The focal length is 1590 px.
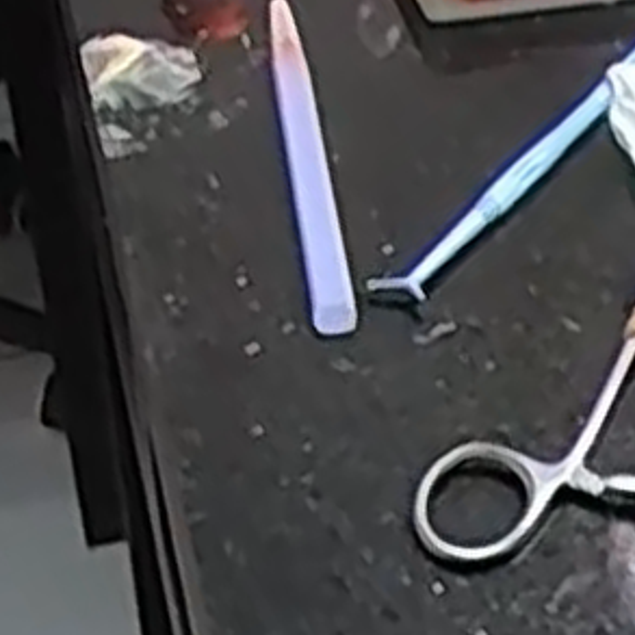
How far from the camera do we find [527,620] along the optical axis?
29.1cm

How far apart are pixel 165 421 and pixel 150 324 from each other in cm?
3.2

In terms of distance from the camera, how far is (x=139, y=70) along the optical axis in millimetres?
435

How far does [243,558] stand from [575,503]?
66 millimetres

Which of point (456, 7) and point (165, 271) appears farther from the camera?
point (456, 7)

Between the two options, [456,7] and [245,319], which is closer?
[245,319]

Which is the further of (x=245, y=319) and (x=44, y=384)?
(x=44, y=384)

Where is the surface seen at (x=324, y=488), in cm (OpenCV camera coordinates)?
(0.1, 3.4, 31.6)

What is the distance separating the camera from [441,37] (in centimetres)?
45.3

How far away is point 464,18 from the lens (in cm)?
45.2

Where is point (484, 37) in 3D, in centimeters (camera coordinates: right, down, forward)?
(4.8, -8.1, 45.4)

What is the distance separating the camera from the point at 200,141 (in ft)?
1.353

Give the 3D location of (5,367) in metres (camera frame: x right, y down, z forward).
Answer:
(-0.281, 0.045, 1.468)

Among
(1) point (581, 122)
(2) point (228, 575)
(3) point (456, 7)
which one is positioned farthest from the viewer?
(3) point (456, 7)

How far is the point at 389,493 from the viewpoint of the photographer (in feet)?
1.031

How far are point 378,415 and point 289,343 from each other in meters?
0.030

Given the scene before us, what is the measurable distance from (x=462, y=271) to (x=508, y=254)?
0.48 inches

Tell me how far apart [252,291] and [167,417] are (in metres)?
0.041

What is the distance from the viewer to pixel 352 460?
1.054 ft

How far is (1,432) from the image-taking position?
1424 millimetres

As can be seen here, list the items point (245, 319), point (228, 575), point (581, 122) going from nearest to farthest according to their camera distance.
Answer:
point (228, 575) → point (245, 319) → point (581, 122)

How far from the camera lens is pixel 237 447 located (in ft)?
1.069

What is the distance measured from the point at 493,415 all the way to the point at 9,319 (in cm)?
116.1
